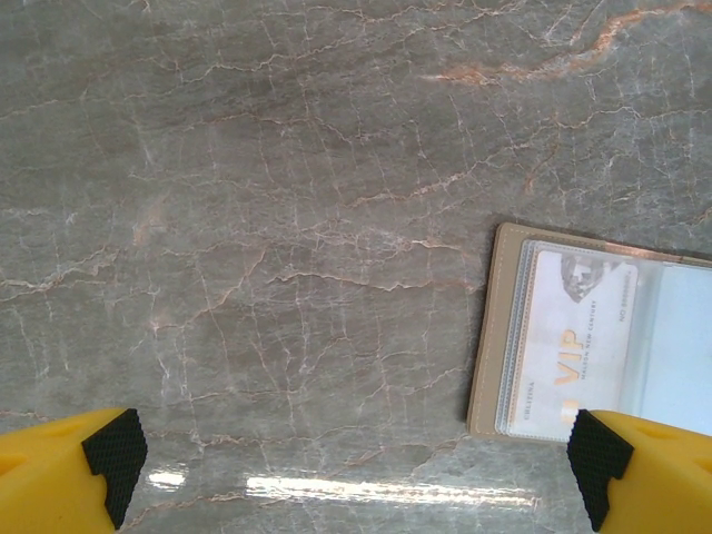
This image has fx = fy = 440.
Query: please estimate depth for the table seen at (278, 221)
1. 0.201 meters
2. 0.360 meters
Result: 1
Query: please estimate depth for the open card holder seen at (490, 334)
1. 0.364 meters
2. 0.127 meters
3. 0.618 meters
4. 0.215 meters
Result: 4
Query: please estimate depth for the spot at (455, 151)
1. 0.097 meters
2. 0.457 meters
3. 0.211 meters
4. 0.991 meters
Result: 3
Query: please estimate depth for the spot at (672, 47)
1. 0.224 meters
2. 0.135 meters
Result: 1
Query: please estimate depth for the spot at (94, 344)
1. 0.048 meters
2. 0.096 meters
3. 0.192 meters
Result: 3
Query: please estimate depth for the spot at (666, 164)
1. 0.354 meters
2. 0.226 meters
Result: 2
